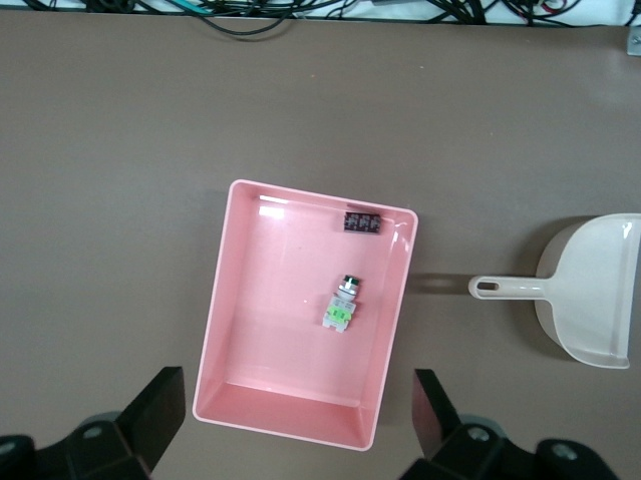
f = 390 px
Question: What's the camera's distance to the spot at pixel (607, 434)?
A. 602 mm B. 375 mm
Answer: A

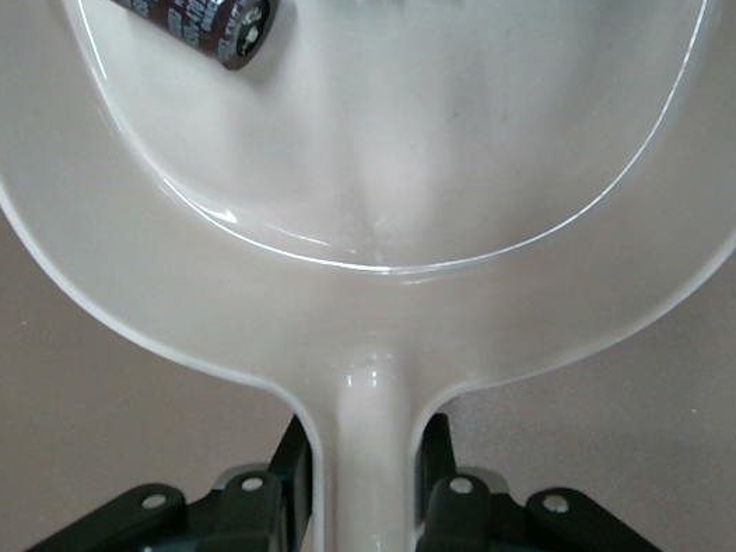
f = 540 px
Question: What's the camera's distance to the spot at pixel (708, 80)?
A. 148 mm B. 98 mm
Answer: A

